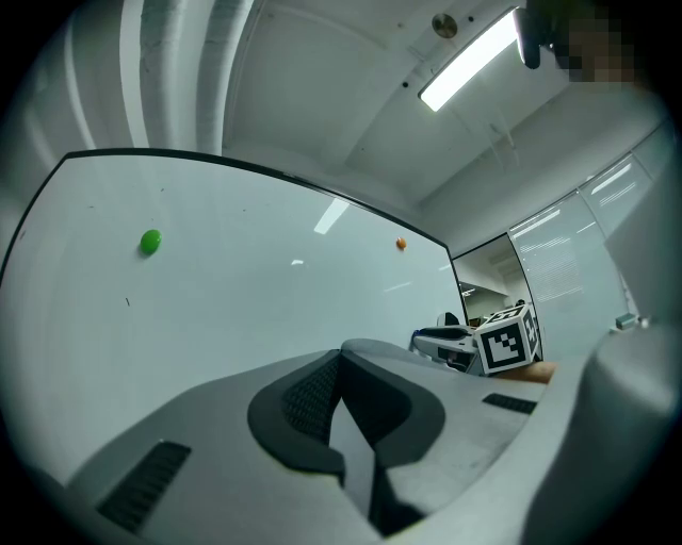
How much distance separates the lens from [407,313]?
31.1 cm

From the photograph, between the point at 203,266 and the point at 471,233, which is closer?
the point at 203,266

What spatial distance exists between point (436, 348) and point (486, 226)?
245.4cm

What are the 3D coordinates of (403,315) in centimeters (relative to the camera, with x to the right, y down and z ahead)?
(12.2, 8.5, 30.2)

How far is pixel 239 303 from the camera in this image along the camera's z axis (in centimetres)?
17.1

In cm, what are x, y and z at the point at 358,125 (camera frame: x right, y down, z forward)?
(16.6, -145.9, 124.4)

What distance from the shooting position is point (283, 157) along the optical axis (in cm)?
148.0

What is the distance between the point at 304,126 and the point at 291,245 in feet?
5.863

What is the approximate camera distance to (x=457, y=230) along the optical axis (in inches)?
82.06

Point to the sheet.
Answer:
(357,459)

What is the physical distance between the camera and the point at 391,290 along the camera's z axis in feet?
1.018

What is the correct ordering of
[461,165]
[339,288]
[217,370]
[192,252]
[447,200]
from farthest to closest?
[447,200] > [461,165] > [339,288] > [192,252] > [217,370]

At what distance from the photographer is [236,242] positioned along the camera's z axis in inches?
7.57

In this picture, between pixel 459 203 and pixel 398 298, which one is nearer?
pixel 398 298

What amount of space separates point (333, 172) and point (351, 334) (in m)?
2.039

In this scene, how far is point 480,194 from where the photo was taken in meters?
1.743

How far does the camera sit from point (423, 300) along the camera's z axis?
0.356 metres

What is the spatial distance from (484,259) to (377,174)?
7.501ft
